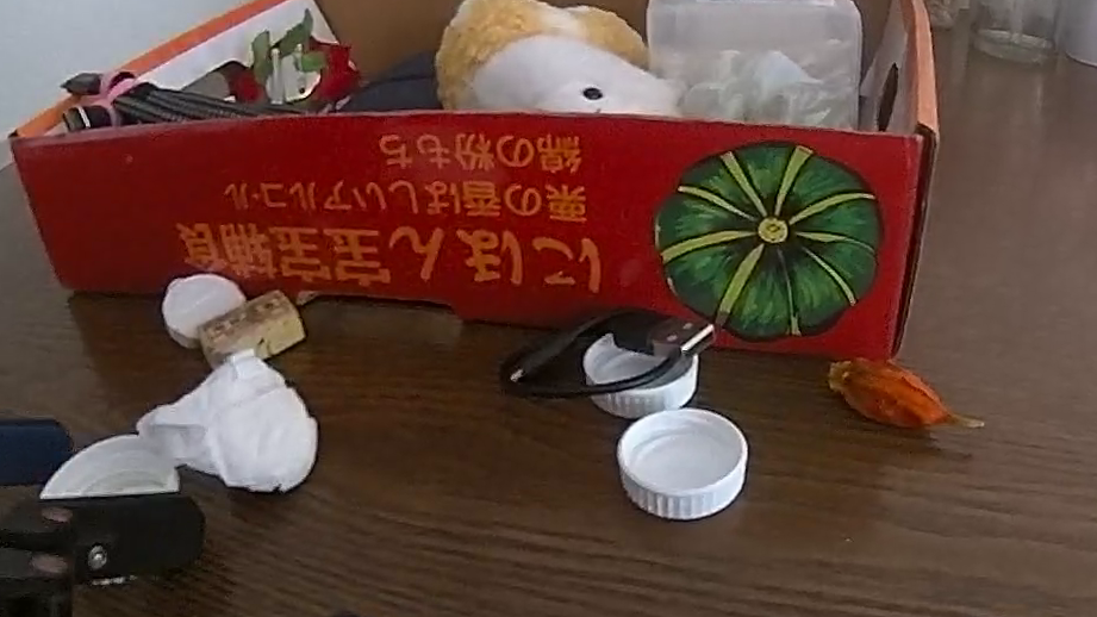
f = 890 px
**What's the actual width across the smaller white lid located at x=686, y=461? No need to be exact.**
3 cm

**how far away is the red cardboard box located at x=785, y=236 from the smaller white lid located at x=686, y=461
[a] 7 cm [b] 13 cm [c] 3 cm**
[a] 7 cm

